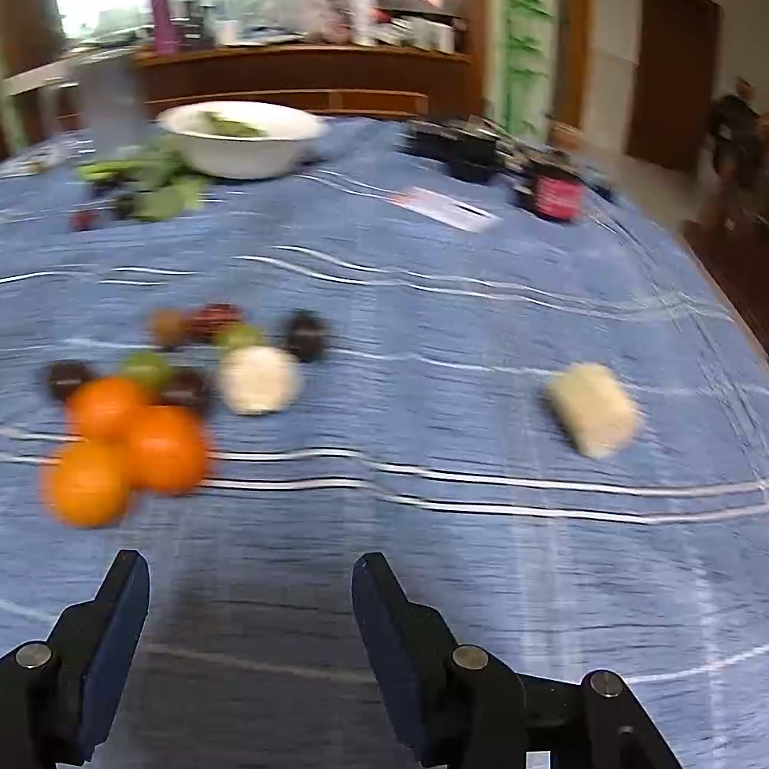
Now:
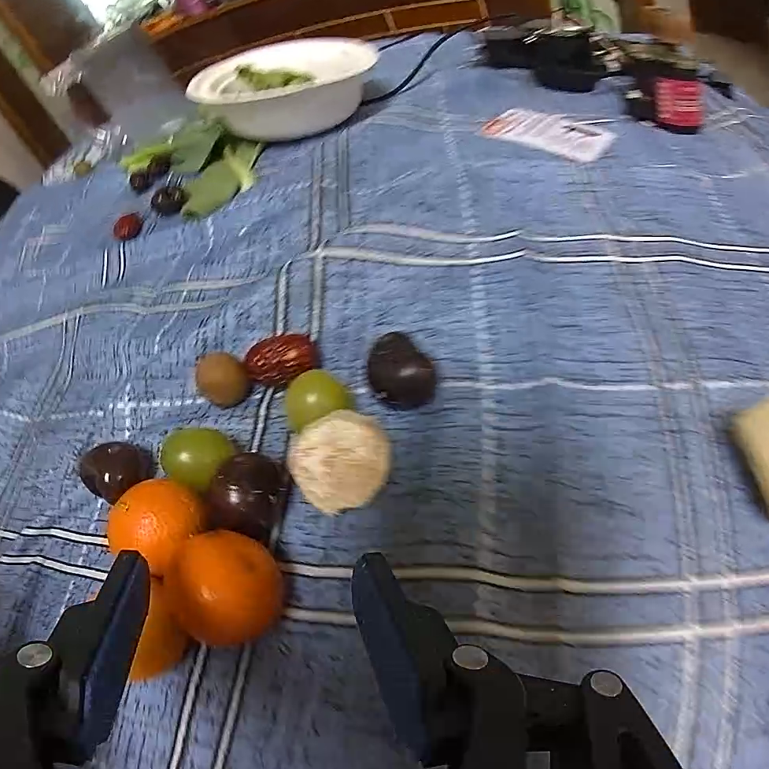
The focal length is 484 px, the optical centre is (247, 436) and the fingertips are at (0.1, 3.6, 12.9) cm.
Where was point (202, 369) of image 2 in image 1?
[149, 321]
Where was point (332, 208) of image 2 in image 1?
[265, 233]
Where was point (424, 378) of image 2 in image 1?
[321, 344]
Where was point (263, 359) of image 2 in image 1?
[203, 317]
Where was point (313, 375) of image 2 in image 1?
[241, 327]
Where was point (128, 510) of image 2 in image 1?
[77, 406]
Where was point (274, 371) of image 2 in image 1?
[209, 327]
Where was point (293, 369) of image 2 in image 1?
[225, 327]
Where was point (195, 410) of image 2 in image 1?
[139, 351]
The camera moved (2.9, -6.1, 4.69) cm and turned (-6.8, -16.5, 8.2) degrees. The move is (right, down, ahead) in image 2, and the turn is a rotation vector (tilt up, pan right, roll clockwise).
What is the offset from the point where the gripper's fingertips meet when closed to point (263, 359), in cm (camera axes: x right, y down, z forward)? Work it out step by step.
Match in image 1: (203, 317)
Lens distortion: small
Corrected for the turn = (203, 317) rotated by (6.8, 16.5, -8.2) degrees = (323, 250)
Parallax in y = 250 - 359 = -109 px
Pixels from centre = 250 - 436 = -186 px
Depth = (focal length * move down - pixels from centre * move ahead) / parallax = (484 * (-6.1) - (-186) * 4.69) / (-109) = (-2952.4 - (-872.34)) / (-109) = -2080.06 / (-109) = 19.1 cm
Right of the camera = (x - centre x) * depth / focal length = (263 - 247) * 19.1 / 484 = 0.6 cm
Down from the camera = (y - centre y) * depth / focal length = (359 - 436) * 19.1 / 484 = -3.0 cm
Offset = (right, down, depth) - fingertips = (0.6, -3.0, 19.1) - (0.1, 3.6, 12.9) = (0.5, -6.6, 6.2) cm
Is that point where the fingertips would close? no
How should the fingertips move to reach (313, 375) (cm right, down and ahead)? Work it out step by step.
Match in image 1: (241, 327)
Lens distortion: small
Corrected for the turn = (241, 327) rotated by (6.8, 16.5, -8.2) degrees = (365, 251)
Parallax in y = 251 - 375 = -124 px
Pixels from centre = 251 - 436 = -185 px
Depth = (focal length * move down - pixels from centre * move ahead) / parallax = (484 * (-6.1) - (-185) * 4.69) / (-124) = (-2952.4 - (-867.65)) / (-124) = -2084.75 / (-124) = 16.8 cm
Right of the camera = (x - centre x) * depth / focal length = (313 - 247) * 16.8 / 484 = 2.3 cm
Down from the camera = (y - centre y) * depth / focal length = (375 - 436) * 16.8 / 484 = -2.1 cm
Offset = (right, down, depth) - fingertips = (2.3, -2.1, 16.8) - (0.1, 3.6, 12.9) = (2.2, -5.7, 3.9) cm
Is that point where the fingertips would close? no
